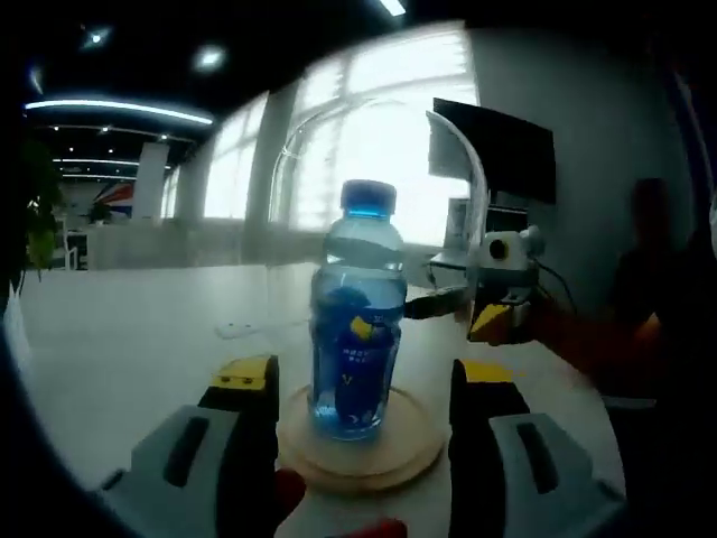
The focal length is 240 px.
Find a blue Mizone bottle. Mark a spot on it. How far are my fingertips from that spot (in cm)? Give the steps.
Where the fingertips would meet: pixel (360, 351), depth ≈ 12.4 cm
Blue Mizone bottle: pixel (360, 283), depth ≈ 13.8 cm
Ahead = object depth - fingertip depth = 13.8 - 12.4 = 1.4 cm
Right of the fingertips ≈ 0.0 cm
Down from the fingertips ≈ -3.7 cm
Straight-line distance = sqrt(ahead^2 + right^2 + down^2) = sqrt(1.4^2 + 0.0^2 + (-3.7)^2) = 4.0 cm
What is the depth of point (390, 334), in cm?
15.3
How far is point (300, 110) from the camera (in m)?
2.042
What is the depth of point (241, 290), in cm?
62.8
